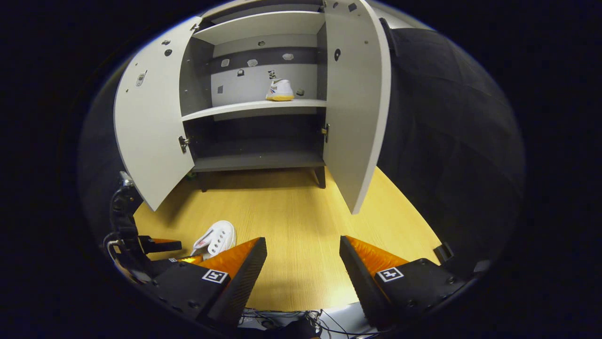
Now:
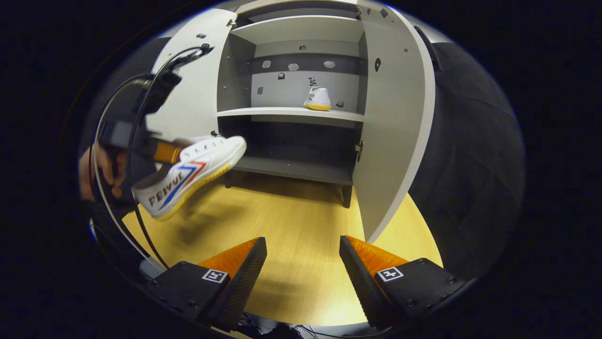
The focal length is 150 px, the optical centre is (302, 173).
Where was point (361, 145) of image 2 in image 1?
[327, 127]
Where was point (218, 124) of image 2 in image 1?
[184, 128]
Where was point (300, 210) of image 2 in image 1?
[280, 198]
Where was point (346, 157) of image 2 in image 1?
[314, 140]
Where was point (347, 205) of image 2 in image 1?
[323, 186]
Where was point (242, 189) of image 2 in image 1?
[219, 190]
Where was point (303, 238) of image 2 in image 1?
[290, 223]
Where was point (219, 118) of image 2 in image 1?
[184, 123]
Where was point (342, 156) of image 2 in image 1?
[309, 140]
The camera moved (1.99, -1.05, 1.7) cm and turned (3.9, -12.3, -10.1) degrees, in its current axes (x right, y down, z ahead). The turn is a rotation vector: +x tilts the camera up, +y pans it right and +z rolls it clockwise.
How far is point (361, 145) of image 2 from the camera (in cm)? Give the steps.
Match in image 1: (327, 127)
Lens distortion: too large to triangulate
Depth by eye ≈ 35.0 cm
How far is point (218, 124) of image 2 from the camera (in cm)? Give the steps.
Match in image 1: (184, 128)
Lens distortion: too large to triangulate
Depth by eye ≈ 43.4 cm
